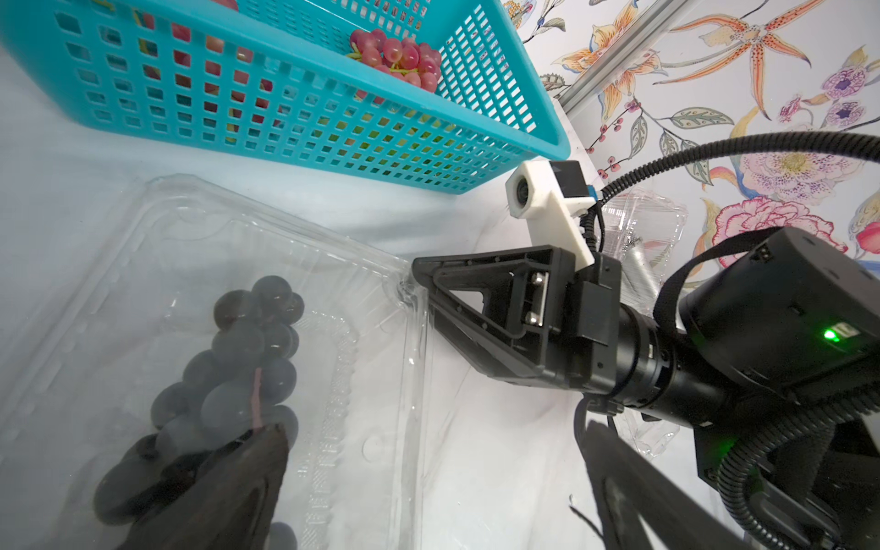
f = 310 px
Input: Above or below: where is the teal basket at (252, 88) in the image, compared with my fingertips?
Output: above
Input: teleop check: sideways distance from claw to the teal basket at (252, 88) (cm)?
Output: 8.8 centimeters left
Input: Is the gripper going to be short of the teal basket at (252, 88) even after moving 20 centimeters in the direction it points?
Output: no
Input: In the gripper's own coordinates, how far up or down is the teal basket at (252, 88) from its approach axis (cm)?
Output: 9.3 centimeters up
